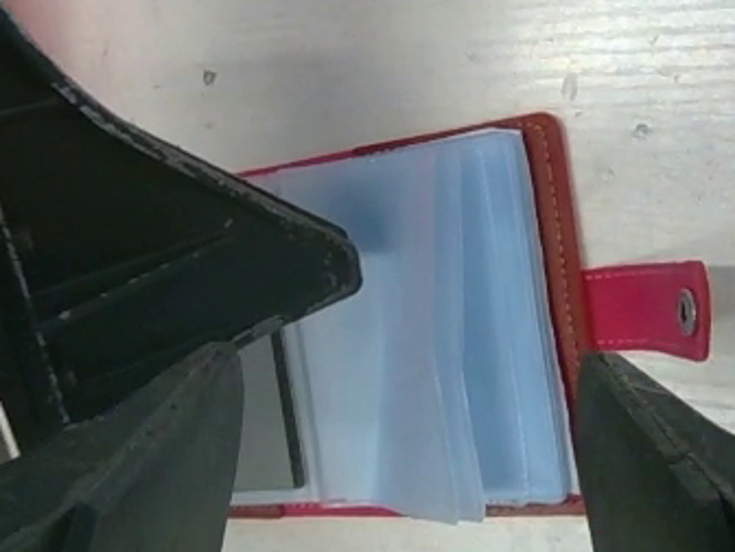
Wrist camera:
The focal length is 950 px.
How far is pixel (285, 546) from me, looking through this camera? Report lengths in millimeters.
About 296 mm from the camera.

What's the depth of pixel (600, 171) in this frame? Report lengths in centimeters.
It's about 23.6 cm away.

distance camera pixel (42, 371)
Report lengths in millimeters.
Looks like 179 mm.

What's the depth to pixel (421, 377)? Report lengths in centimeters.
I'd say 26.1 cm.

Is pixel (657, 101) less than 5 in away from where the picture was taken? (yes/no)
no

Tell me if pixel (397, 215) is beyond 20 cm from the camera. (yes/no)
yes

